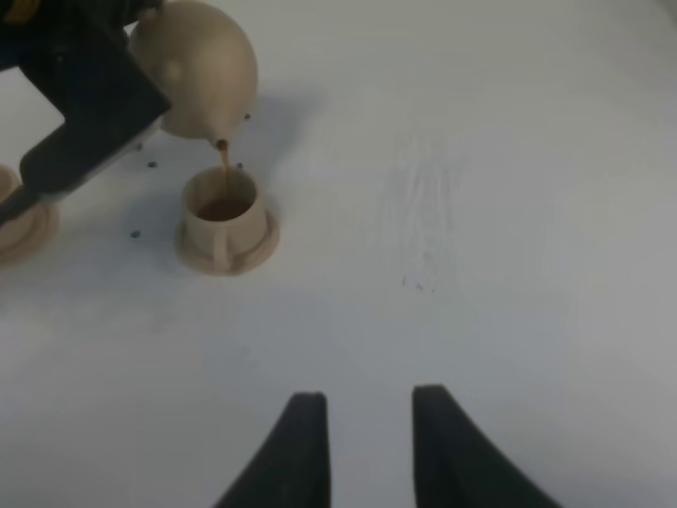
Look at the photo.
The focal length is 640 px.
how far away is the spot at [512, 91] from the camera in this shot
Report lengths in millimeters.
The depth at the spot at [512, 91] is 566 millimetres.
how far away is the spot at [217, 68] from the camera in this shot
Report lengths in millimeters.
The depth at the spot at [217, 68] is 344 millimetres.
how far away is the spot at [298, 230] from the camera in this shot
Report lengths in millimeters.
The depth at the spot at [298, 230] is 463 millimetres.
how far away is the spot at [569, 49] from the camera in this shot
Report lengths in millimeters.
The depth at the spot at [569, 49] is 607 millimetres.
